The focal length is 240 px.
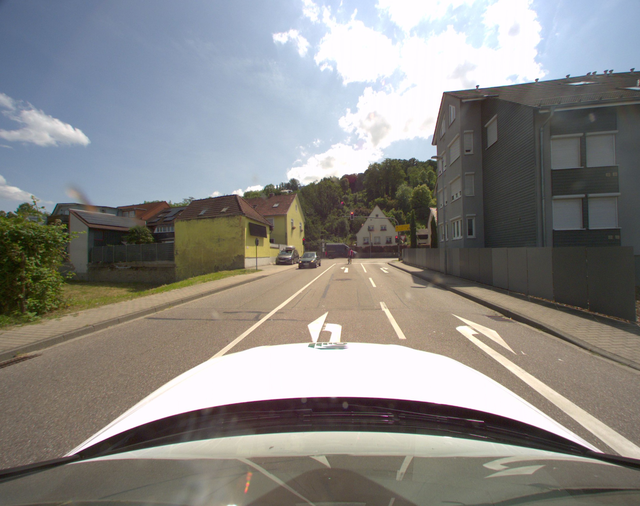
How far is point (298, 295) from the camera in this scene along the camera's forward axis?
817 cm

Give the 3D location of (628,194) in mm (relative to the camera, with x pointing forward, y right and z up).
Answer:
(10117, 12844, 2393)

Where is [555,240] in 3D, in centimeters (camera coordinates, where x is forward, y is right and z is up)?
(1045, 1009, 47)

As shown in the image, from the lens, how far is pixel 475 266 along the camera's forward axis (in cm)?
1026

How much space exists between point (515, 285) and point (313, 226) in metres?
60.4

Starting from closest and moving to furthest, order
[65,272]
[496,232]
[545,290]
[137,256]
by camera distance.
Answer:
[65,272] → [545,290] → [496,232] → [137,256]

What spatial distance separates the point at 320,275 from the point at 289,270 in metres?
5.51

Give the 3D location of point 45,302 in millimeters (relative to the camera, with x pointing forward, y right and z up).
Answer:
(5489, -6396, -1156)

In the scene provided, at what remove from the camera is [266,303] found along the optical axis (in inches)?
284

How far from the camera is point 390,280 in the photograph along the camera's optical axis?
1216cm

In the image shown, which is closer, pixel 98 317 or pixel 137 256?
pixel 98 317

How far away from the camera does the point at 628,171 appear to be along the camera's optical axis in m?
10.1

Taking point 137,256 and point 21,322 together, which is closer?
point 21,322

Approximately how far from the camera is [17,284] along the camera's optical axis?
519 centimetres

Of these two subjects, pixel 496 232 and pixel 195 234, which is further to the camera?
pixel 195 234

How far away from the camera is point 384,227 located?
6331cm

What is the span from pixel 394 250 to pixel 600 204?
3874cm

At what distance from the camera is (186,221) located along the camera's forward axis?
22.9 meters

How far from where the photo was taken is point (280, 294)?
8.54 metres

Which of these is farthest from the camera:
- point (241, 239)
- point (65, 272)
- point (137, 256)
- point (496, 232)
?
point (137, 256)

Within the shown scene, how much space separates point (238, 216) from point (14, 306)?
52.5 feet

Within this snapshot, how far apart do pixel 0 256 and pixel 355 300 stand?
8.44m

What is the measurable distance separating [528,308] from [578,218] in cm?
806
